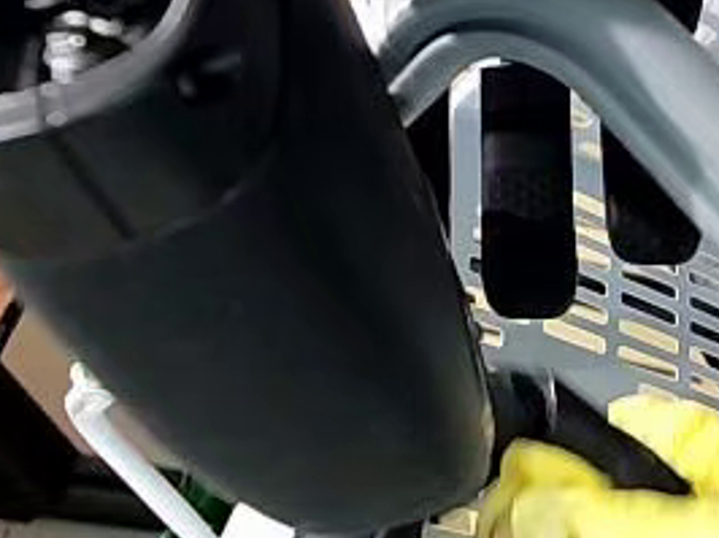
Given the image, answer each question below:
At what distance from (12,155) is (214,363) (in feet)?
0.077

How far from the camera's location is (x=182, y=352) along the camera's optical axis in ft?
0.220

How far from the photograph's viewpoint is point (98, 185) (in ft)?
0.177

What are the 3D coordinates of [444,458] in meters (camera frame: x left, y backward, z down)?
(-0.009, -0.089, 0.020)

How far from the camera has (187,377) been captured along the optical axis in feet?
0.228

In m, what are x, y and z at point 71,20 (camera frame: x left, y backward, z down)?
(0.019, -0.055, -0.017)

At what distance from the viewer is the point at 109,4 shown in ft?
0.179

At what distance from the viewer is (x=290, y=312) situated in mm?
65

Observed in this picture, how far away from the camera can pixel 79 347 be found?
0.224 feet

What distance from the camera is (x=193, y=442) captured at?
7.8 cm

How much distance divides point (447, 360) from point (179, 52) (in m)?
0.043

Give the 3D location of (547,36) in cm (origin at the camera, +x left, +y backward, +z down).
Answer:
(-2.0, -8.2, -2.4)

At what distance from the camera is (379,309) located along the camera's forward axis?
6.9 centimetres

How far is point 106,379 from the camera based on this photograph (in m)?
0.072

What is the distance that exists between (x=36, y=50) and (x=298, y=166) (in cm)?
1.9
